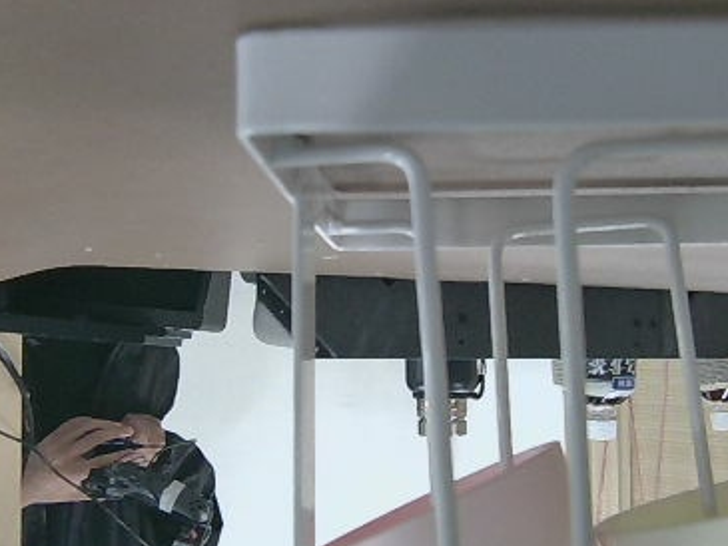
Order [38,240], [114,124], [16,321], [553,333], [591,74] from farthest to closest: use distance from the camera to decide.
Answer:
[553,333] > [16,321] > [38,240] > [114,124] > [591,74]

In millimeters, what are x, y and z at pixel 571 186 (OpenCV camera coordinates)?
(36, -15, 159)

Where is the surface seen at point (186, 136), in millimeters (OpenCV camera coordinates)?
(-36, -28, 191)

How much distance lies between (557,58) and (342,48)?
29mm

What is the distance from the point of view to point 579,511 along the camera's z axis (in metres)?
0.147

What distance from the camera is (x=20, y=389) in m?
1.003

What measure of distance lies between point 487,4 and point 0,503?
3.279ft

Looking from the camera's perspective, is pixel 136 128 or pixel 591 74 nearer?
pixel 591 74

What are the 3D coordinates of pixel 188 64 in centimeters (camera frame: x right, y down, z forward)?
(-2.7, -3.2, 14.5)

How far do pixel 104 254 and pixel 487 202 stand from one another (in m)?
0.206

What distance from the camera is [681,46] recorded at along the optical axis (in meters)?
0.123

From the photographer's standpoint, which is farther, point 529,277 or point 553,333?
point 553,333

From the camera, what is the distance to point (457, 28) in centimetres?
12.6

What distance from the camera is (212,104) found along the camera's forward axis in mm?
167

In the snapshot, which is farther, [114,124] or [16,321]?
[16,321]

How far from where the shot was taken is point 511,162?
0.207 metres

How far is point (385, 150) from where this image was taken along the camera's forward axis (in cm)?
15.0

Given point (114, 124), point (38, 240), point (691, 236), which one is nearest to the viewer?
point (114, 124)

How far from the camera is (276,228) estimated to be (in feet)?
1.065

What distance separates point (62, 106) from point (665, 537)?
15.4cm

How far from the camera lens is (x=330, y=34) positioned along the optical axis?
0.416 ft

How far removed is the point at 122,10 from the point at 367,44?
32 millimetres

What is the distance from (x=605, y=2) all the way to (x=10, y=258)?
321 mm
